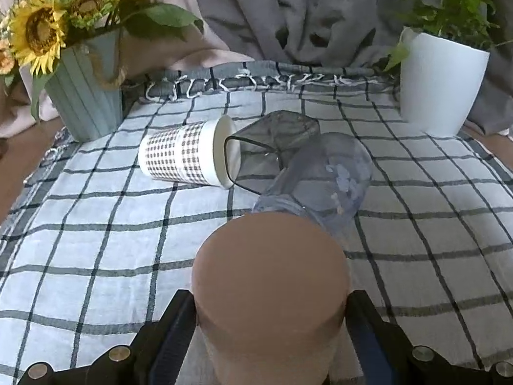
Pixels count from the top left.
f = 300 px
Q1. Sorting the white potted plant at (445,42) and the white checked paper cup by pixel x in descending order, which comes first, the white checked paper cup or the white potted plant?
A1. the white potted plant

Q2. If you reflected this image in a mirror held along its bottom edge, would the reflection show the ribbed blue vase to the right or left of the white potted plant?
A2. left

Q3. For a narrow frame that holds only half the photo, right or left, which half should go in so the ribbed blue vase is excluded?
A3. right

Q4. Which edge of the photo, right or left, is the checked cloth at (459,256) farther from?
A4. left

